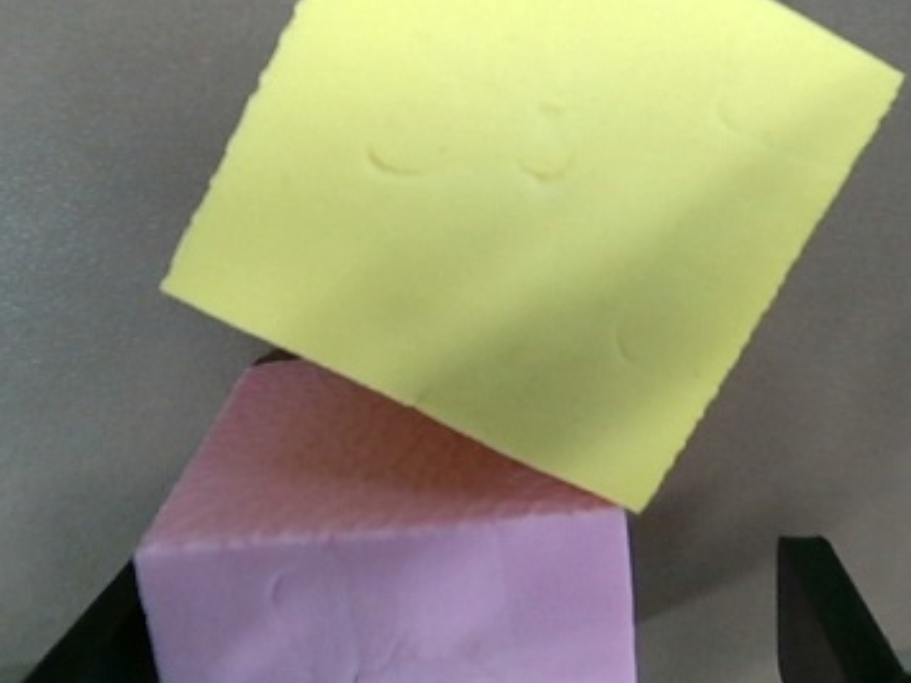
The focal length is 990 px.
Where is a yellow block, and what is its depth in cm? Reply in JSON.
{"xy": [533, 249], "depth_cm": 10.8}
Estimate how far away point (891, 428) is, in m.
0.182
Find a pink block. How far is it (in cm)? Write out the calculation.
Location: (400, 666)
Edge pixels: (139, 583), (630, 583)
Size in the image = 630 - 139 = 491 px
True size ~ 5.7 cm
Depth = focal length * true size / size in the image = 990 * 5.7 / 491 = 11.5 cm
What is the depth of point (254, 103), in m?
0.104
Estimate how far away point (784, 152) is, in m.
0.108
